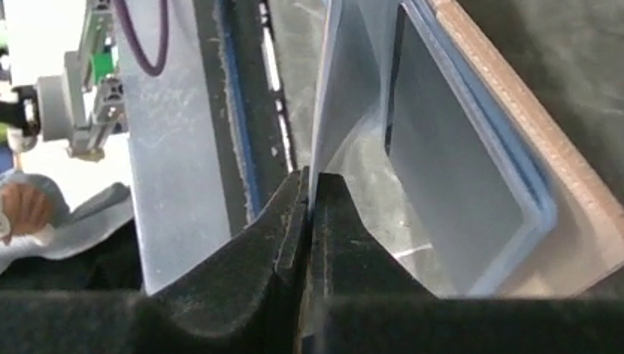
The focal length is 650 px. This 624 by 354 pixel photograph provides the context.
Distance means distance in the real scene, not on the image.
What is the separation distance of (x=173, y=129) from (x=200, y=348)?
21.09 inches

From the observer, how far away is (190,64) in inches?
19.06

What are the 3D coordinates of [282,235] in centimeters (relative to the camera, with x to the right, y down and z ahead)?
(-0.4, 0.9, 10.4)

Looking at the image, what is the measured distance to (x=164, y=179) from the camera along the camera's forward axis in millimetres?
630

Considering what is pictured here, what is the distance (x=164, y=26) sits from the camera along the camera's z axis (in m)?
0.532

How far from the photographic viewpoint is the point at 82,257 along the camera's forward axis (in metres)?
1.156

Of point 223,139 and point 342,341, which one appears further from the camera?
point 223,139

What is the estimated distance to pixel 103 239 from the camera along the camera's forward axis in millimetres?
1159

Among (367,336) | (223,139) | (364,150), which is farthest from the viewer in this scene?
(223,139)

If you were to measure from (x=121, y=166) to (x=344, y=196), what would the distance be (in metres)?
1.159

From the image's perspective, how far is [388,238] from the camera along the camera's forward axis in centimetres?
25.6

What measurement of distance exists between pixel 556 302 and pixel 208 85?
1.384 feet

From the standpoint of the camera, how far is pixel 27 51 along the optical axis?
2502 mm

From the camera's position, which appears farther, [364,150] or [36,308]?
[364,150]

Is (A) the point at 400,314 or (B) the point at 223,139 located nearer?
(A) the point at 400,314

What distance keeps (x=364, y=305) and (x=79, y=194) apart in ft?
4.176

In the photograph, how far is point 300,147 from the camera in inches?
12.65

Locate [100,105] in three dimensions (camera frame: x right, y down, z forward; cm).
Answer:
(-27.2, -9.3, 84.1)

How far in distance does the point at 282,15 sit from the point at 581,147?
7.71 inches

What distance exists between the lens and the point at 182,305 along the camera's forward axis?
7.4cm

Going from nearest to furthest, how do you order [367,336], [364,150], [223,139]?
1. [367,336]
2. [364,150]
3. [223,139]

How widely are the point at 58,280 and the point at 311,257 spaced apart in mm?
1142

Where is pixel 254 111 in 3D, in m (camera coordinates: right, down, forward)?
(-0.033, -0.038, 0.375)
